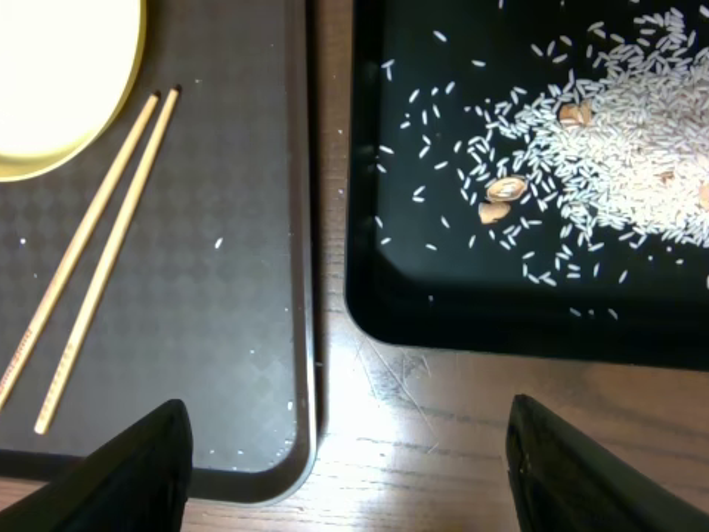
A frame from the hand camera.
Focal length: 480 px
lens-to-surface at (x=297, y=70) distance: 244 millimeters
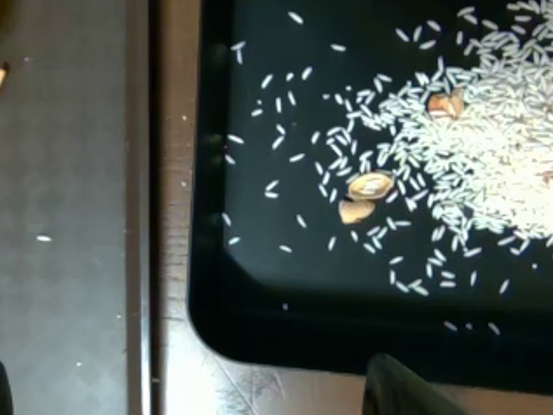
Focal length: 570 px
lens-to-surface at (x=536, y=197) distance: 266 millimeters
